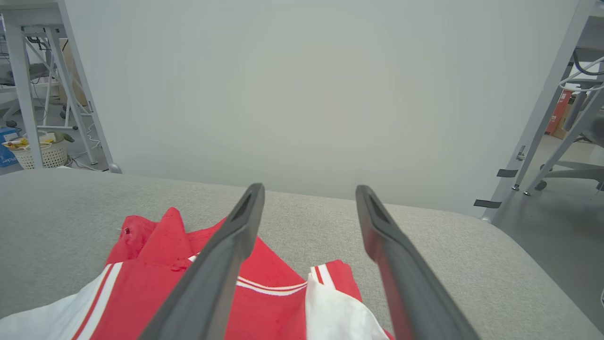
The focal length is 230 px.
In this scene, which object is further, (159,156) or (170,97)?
(159,156)

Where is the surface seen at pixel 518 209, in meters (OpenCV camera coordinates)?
(1.227, 0.230, 1.262)

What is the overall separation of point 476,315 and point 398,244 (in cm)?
27.1

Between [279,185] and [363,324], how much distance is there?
0.528 m

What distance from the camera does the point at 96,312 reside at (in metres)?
0.191

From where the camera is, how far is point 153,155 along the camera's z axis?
74.3 cm

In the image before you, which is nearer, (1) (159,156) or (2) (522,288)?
(2) (522,288)

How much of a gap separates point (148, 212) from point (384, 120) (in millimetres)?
523

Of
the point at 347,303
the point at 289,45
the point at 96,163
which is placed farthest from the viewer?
the point at 96,163

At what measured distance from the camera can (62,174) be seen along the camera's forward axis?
0.486 metres

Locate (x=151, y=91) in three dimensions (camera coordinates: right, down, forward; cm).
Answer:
(-42.2, -21.8, 64.4)

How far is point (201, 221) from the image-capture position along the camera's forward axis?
0.352 m

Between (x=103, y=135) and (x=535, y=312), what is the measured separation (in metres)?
1.087

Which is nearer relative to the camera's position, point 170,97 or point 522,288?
point 522,288

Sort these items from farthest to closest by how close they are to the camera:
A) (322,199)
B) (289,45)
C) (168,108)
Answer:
1. (168,108)
2. (289,45)
3. (322,199)

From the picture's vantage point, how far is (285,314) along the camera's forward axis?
0.212 metres

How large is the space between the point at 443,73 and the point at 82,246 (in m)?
0.701

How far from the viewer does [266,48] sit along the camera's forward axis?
1.769ft

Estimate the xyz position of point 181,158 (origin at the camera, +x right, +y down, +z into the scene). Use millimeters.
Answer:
(-376, -34, 727)

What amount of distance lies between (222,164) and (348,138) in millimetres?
383

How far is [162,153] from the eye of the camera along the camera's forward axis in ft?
2.404

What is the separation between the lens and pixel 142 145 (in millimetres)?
735

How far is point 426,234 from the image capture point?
367 millimetres
